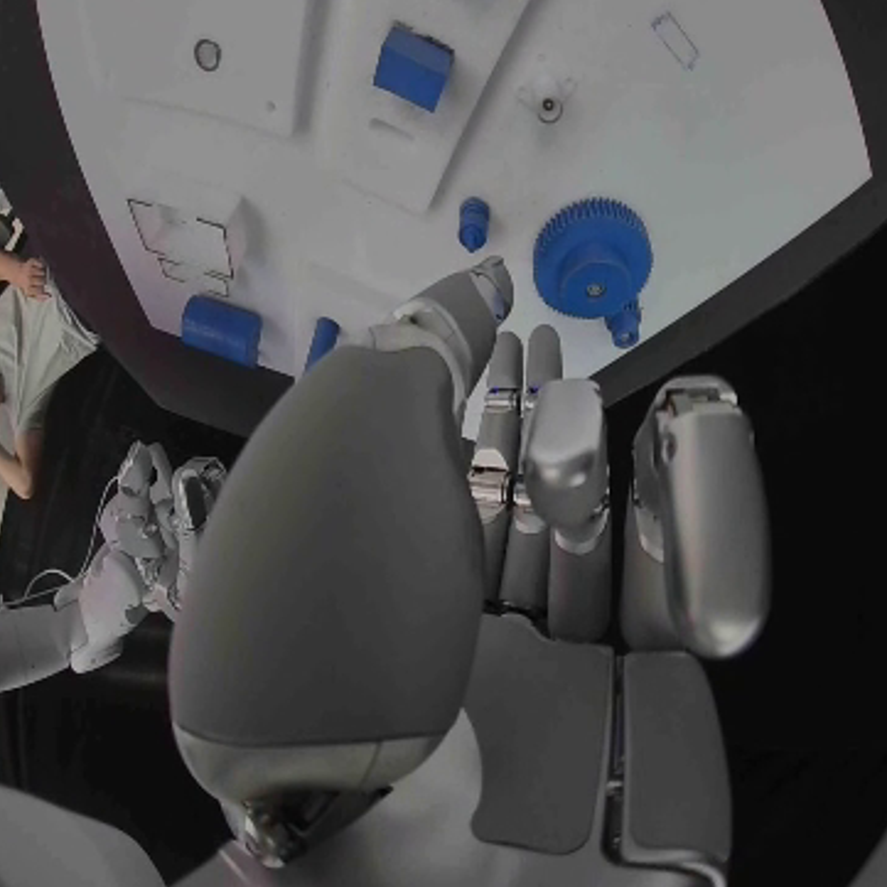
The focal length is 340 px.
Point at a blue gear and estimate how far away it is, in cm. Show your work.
Location: (593, 261)
Endpoints: (593, 200), (593, 318)
Span in the image = 318 − 200 = 118 px
Actual span ≈ 4.8 cm
Depth = focal length × actual span / span in the image = 340 × 4.8 / 118 = 13.8 cm
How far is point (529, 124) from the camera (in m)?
0.10
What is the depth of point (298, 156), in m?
0.13
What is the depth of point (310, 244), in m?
0.17
